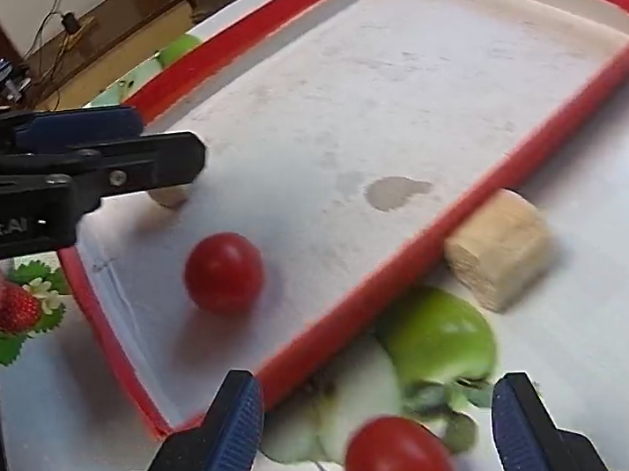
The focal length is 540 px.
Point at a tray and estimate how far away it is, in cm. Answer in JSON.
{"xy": [415, 77], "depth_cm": 27.9}
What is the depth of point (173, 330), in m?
0.220
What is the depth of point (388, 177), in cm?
24.0
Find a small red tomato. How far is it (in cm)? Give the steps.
Location: (225, 275)
Opposite edges: (183, 273), (264, 273)
Apparent span = 264 - 183 = 81 px
Real span: about 3.2 cm
Distance from the camera = focal length * real span / apparent span = 540 * 3.2 / 81 = 21.3 cm
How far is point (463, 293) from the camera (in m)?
0.198
